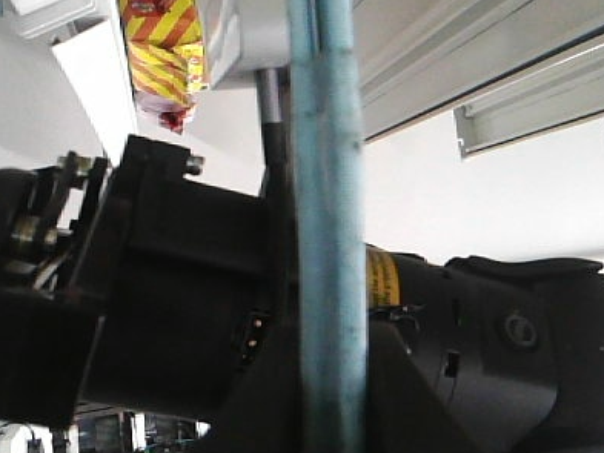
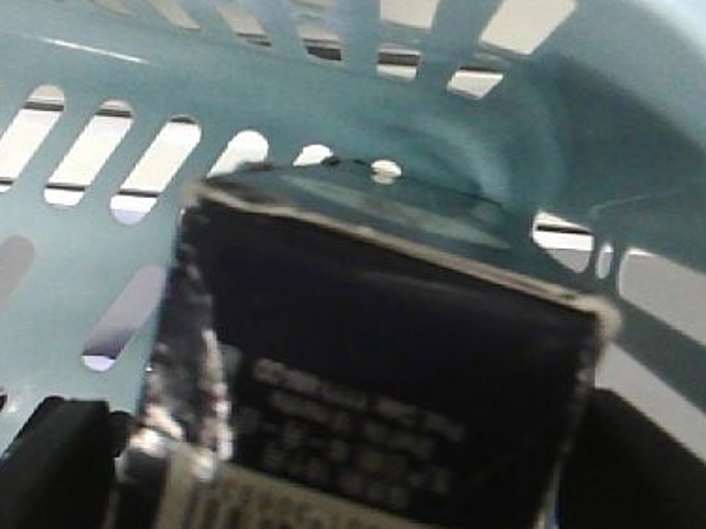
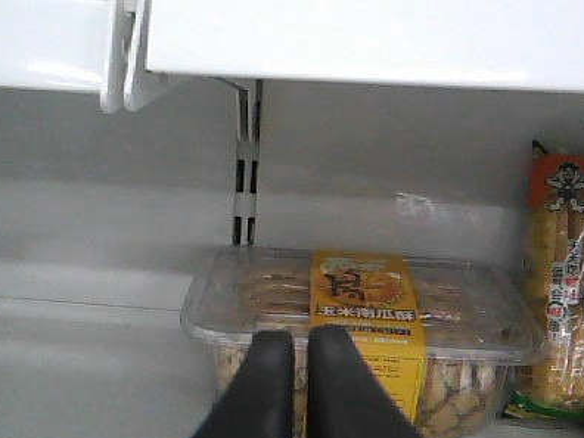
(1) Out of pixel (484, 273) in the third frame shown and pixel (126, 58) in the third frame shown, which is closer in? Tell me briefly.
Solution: Pixel (126, 58) in the third frame shown.
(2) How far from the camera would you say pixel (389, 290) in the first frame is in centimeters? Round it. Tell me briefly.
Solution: About 22 cm.
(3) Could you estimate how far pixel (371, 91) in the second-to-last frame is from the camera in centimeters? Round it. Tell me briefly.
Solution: 22 cm or so.
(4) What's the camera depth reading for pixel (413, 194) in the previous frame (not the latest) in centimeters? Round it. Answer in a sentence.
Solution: Pixel (413, 194) in the previous frame (not the latest) sits about 21 cm away.
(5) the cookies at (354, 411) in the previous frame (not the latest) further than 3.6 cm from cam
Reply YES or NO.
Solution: YES.
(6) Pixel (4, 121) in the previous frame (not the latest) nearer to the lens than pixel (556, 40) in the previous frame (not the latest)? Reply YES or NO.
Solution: NO.
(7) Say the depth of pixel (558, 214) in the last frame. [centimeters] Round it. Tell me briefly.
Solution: Depth: 54 cm.
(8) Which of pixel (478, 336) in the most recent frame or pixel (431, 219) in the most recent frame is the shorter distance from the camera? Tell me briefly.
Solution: Pixel (478, 336) in the most recent frame, I think.
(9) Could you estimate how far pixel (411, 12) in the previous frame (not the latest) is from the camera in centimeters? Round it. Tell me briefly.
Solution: Around 15 cm.
